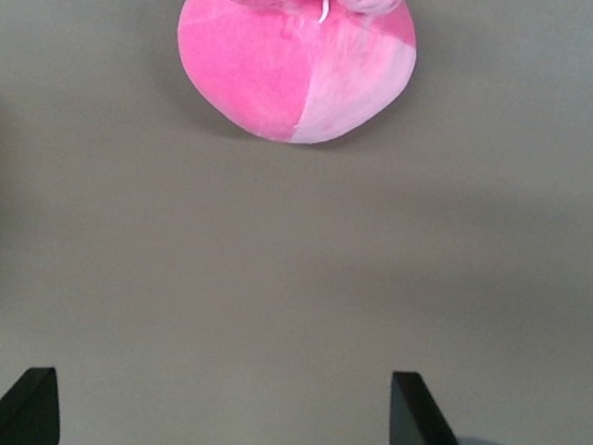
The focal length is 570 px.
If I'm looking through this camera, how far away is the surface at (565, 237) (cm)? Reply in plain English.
The distance from the camera to the surface at (565, 237) is 56.2 cm.
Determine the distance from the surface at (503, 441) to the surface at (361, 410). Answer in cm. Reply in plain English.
From the surface at (503, 441) to the surface at (361, 410) it is 15.7 cm.
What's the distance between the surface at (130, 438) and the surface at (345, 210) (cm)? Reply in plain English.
As the crow flies, the surface at (130, 438) to the surface at (345, 210) is 34.8 cm.
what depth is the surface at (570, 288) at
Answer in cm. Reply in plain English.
The camera is separated from the surface at (570, 288) by 57.9 cm.
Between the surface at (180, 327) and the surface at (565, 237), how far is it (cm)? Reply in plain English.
The direct distance between the surface at (565, 237) and the surface at (180, 327) works out to 39.4 cm.
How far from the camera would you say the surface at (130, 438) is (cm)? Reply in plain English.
The surface at (130, 438) has a depth from the camera of 63.0 cm.
